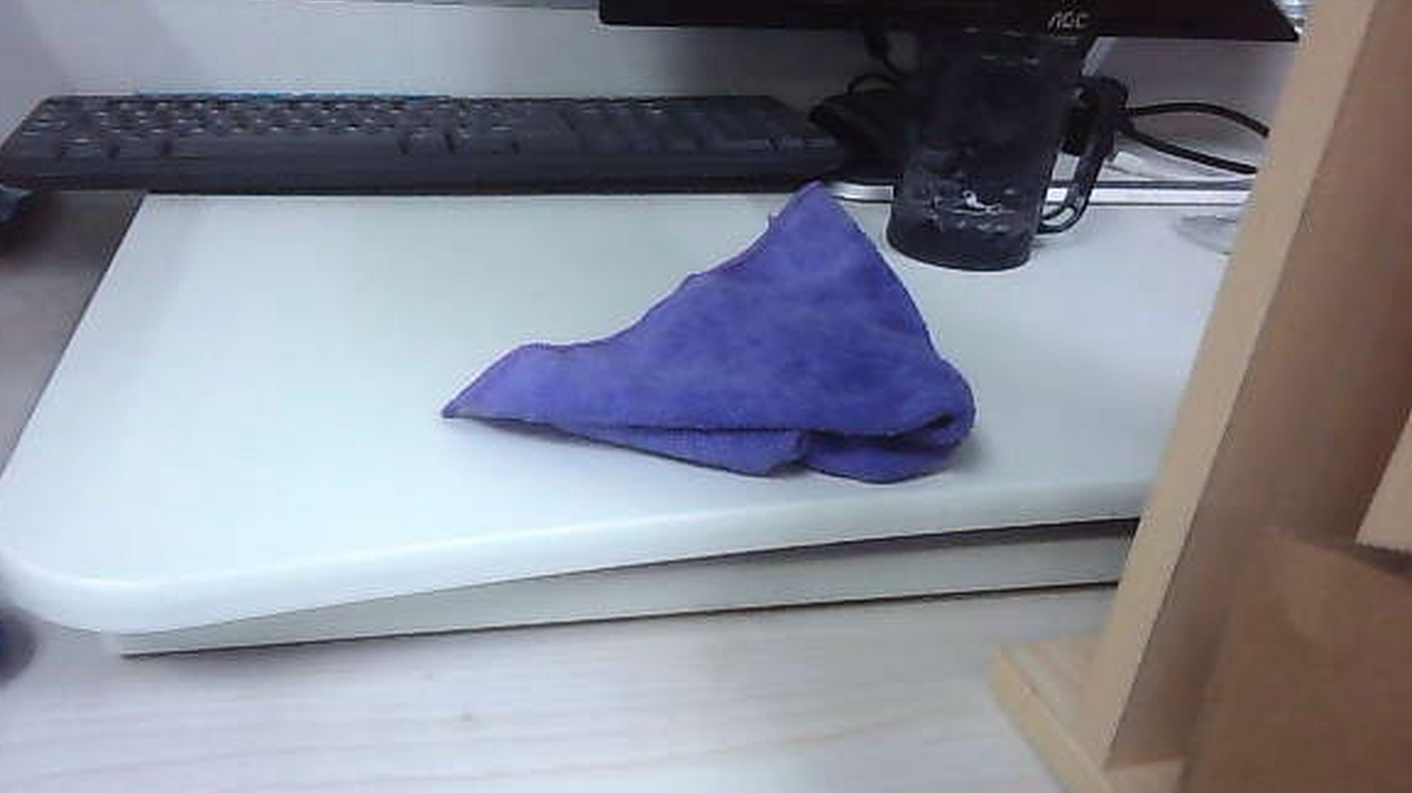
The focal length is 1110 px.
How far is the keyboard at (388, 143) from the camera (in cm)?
57.8
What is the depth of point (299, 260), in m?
0.50
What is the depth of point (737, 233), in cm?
55.9
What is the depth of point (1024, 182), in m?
0.52
